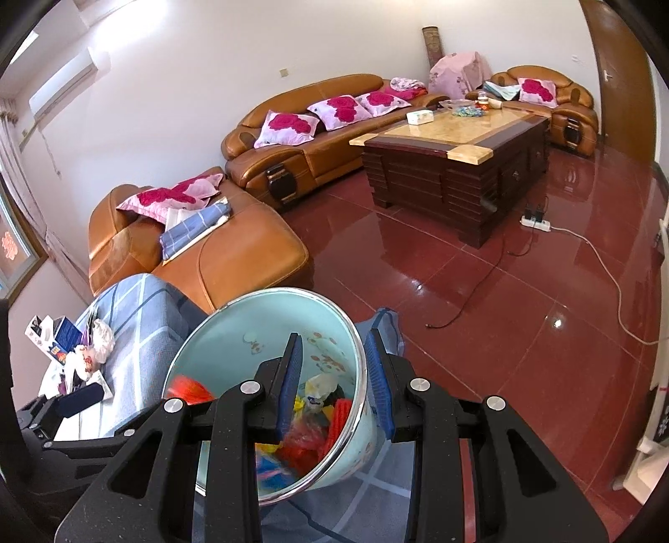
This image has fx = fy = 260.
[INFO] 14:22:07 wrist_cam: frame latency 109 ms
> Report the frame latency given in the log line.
109 ms
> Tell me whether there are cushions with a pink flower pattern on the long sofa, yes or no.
Yes, there are white cushions with pink flowers on the long sofa.
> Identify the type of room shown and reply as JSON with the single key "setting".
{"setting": "living room"}
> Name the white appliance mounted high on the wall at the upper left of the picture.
It is a wall-mounted air conditioner.
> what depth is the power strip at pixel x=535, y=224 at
About 97.0 centimeters
